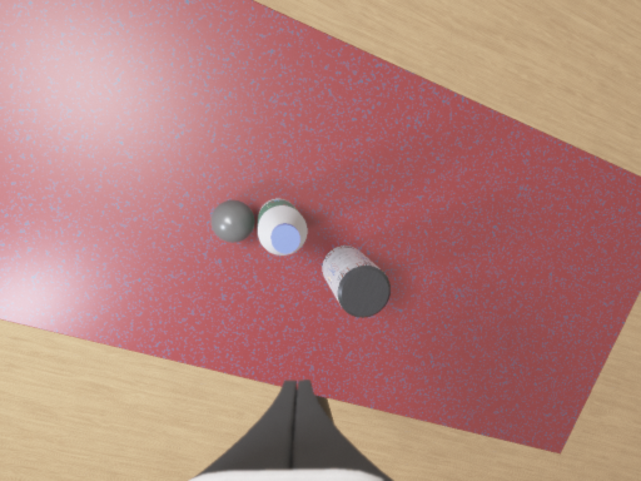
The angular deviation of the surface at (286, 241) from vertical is 90°.
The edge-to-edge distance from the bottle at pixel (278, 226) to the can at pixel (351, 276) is 6.0 cm.
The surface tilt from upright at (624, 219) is 90°.
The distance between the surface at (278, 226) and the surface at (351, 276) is 11.2 cm.
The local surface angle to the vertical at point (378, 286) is 90°.
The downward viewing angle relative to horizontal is 76°.
